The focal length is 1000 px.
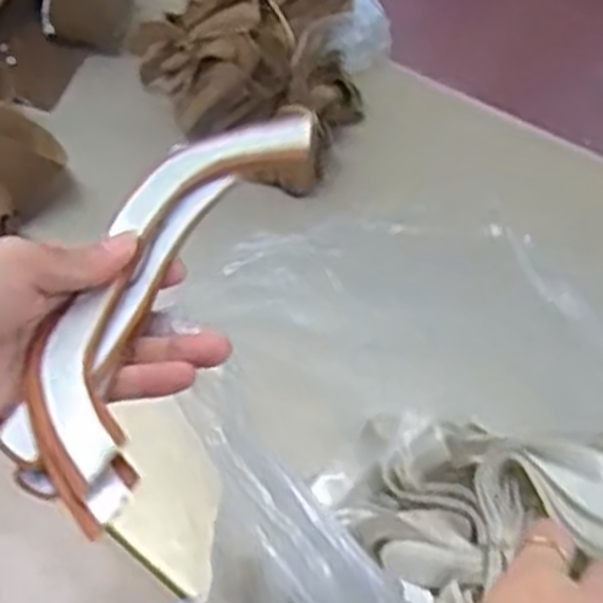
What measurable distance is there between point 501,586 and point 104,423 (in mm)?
160

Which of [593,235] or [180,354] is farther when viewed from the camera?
[593,235]

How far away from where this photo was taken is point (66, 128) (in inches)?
36.64

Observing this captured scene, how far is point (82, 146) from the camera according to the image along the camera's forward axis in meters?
0.926

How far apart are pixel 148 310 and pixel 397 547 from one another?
0.195 metres

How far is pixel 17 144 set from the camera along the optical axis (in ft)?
2.762

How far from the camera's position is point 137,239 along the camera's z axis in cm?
41.9

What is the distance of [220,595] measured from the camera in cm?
52.6

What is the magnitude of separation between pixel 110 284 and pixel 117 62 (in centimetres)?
61.2

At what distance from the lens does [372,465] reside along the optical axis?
0.565m

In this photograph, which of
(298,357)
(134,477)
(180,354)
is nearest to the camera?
(134,477)

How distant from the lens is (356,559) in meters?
0.427

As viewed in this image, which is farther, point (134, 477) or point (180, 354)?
point (180, 354)

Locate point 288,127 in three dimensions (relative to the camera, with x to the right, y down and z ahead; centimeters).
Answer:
(-0.7, -8.0, 46.4)

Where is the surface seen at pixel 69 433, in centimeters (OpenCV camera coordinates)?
(-8.5, 4.9, 36.1)

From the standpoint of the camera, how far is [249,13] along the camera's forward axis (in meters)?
0.883

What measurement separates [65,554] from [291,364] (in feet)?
0.776

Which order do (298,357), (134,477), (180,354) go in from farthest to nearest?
(298,357) > (180,354) > (134,477)

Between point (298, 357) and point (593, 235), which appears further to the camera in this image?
point (593, 235)

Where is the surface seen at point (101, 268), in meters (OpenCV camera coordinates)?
(-0.082, -0.014, 0.403)

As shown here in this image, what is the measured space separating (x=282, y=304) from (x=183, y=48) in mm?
498

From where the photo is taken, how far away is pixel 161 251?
41.8cm

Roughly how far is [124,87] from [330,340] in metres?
0.541
